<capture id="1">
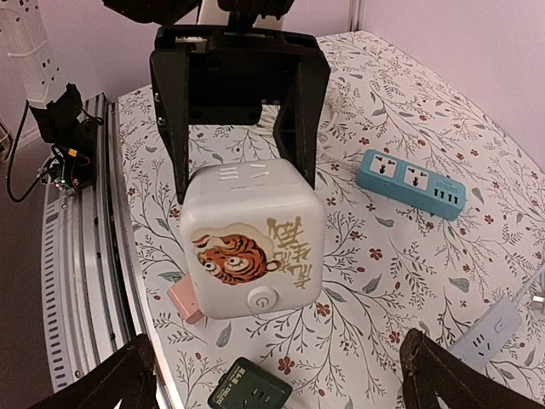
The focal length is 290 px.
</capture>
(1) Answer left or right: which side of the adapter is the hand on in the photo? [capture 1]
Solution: Left.
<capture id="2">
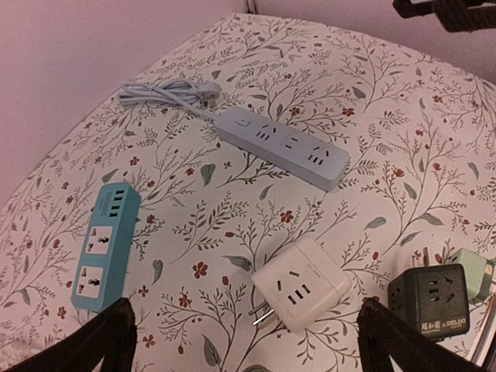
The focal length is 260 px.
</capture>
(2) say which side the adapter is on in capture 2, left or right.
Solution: Left.
